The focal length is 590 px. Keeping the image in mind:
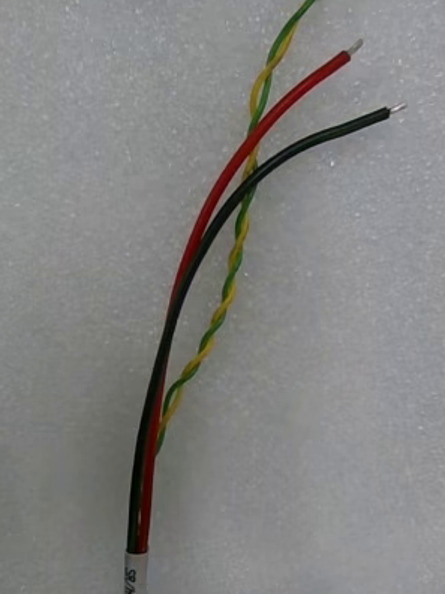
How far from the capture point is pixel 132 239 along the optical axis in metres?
0.107

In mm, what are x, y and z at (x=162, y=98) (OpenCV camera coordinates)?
(-10, -34, 104)

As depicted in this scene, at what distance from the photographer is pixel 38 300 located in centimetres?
10.8

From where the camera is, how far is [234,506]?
11.5cm

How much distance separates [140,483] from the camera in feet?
0.354

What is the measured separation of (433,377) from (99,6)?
0.289 feet

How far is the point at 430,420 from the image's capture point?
4.46 inches

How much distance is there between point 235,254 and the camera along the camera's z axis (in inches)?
4.20

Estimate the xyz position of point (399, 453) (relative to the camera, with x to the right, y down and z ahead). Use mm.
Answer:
(34, 30, 114)

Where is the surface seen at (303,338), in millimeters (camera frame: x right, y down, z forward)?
(15, 8, 110)

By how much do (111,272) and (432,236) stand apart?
2.27 inches

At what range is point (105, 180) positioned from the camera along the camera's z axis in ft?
0.345

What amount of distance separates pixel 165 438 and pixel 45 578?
0.040 m

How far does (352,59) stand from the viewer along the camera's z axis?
0.340ft

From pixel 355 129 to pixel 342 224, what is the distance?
0.63 inches

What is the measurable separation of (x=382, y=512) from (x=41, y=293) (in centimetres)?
7.9

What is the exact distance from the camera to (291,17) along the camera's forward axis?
0.102 metres
